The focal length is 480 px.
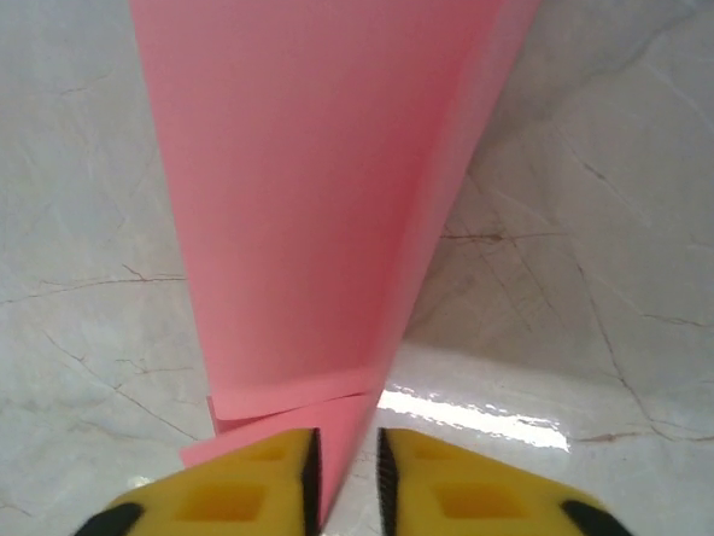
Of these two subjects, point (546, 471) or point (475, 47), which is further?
point (546, 471)

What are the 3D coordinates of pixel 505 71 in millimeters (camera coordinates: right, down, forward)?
(30, -40, 98)

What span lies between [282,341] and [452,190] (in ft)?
0.189

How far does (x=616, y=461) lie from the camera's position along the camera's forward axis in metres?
0.112

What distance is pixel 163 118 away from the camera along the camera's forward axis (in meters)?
0.119

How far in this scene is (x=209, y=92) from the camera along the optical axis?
0.112 m

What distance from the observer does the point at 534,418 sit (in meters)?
0.114

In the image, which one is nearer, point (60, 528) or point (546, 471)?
point (546, 471)

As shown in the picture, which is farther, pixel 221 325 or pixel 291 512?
pixel 221 325

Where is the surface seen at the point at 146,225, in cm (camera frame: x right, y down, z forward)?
(-5.8, -1.2, 12.8)

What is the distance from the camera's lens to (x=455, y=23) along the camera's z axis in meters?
0.096

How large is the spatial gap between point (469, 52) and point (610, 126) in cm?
3.2

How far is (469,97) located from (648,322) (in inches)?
2.42

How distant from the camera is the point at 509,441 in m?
0.117

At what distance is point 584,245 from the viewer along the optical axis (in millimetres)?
102

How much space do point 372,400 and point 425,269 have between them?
39mm

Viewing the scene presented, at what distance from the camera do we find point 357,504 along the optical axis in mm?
133

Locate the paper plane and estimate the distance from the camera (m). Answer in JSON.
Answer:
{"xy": [310, 198], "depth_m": 0.113}
